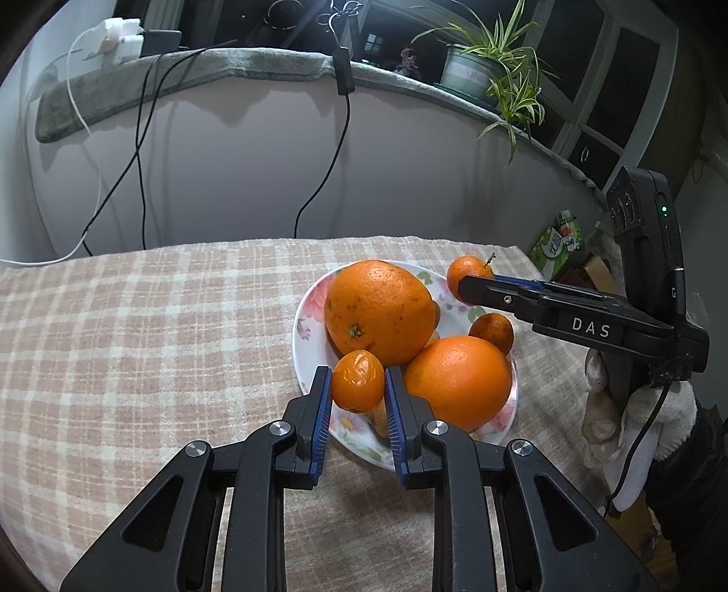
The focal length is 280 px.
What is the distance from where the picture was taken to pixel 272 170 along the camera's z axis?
0.356 meters

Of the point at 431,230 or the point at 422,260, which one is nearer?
the point at 422,260

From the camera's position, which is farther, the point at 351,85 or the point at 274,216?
the point at 274,216

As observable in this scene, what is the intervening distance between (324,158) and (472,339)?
33.5 cm

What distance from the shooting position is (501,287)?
158 millimetres

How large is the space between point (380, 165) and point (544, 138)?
171.9 cm

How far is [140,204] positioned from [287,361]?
34.7 centimetres

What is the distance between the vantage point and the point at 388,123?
35.3cm

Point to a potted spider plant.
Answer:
[492, 63]

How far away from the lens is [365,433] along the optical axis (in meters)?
0.149

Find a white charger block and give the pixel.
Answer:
(124, 42)

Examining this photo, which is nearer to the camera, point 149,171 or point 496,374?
point 496,374

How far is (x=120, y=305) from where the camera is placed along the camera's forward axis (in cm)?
17.2

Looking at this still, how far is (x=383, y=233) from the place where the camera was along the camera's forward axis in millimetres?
526

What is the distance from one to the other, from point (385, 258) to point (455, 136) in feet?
0.942

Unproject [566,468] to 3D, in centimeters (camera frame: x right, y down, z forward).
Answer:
(19.4, 15.5, 17.3)

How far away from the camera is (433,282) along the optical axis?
251 mm

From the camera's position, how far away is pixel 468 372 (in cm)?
14.8

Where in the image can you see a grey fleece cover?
(181,68)

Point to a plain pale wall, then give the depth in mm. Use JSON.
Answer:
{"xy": [227, 173], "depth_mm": 332}

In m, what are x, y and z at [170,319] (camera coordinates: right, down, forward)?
(-0.148, 0.013, 0.184)
